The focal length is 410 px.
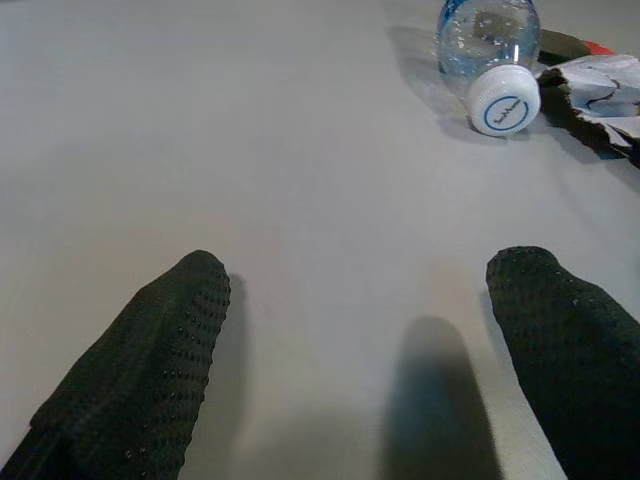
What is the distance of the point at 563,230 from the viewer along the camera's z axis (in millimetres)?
147

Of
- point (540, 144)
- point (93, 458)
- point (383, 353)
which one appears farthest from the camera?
point (540, 144)

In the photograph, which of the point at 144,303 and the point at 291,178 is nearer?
the point at 144,303

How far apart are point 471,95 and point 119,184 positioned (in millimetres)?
151

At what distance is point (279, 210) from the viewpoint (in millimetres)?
131

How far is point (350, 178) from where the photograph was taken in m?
0.148

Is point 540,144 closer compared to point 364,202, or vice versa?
point 364,202

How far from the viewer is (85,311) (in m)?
0.094

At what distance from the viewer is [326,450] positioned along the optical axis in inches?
3.31

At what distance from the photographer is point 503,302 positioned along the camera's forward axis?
0.297ft

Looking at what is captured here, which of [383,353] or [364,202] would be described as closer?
[383,353]

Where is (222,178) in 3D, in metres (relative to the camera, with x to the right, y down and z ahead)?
(-0.034, -0.020, 0.137)

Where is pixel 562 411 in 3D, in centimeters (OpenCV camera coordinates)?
(4.2, 3.0, 7.0)

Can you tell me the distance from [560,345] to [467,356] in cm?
3.7

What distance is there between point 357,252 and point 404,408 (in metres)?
0.047

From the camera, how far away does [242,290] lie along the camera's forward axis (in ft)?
0.354

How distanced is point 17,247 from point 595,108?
243 mm

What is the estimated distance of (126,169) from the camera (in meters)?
0.133

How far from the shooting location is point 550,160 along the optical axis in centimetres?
18.2

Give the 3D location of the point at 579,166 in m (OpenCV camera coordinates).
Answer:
(0.116, -0.031, 0.181)

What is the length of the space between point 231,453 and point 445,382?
0.174ft

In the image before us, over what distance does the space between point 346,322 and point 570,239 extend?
93mm

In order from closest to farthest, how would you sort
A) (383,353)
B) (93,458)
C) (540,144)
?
(93,458) < (383,353) < (540,144)
